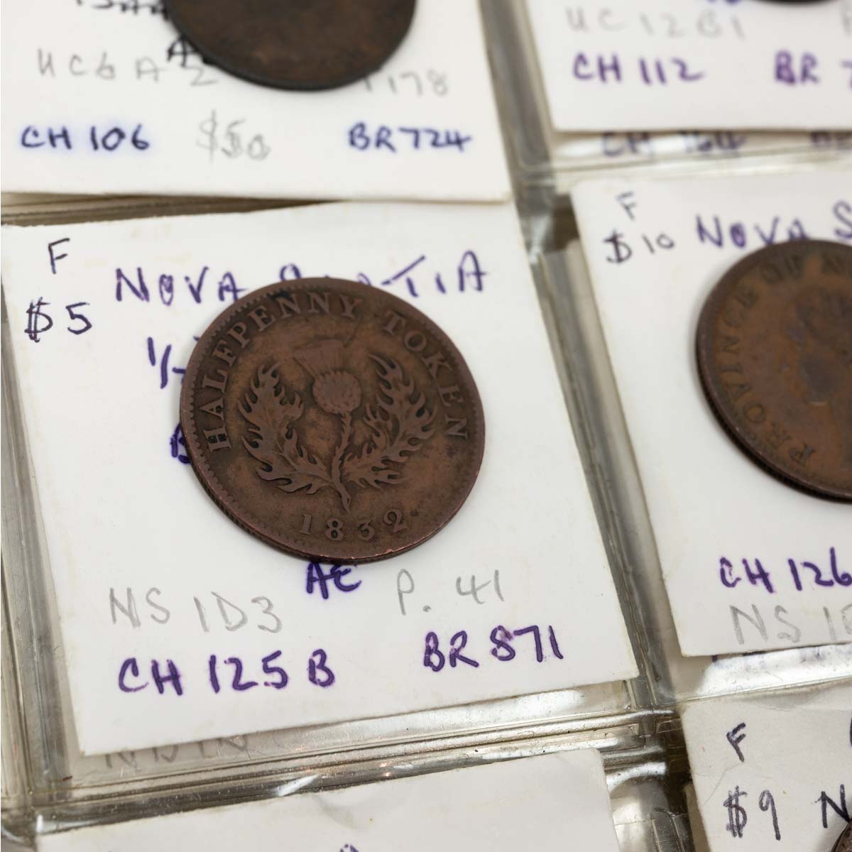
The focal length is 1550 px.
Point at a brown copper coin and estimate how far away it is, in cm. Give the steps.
Position in the image: (331, 421)
Edge pixels: (193, 352), (469, 490)
Size in the image = sqrt((469 - 193)**2 + (490 - 352)**2) = 309 px
Physical size ~ 2.8 cm
Distance from the camera = focal length * physical size / size in the image = 1550 * 2.8 / 309 = 14.0 cm
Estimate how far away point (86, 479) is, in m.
0.14
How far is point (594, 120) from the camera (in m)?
0.16
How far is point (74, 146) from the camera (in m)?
0.15
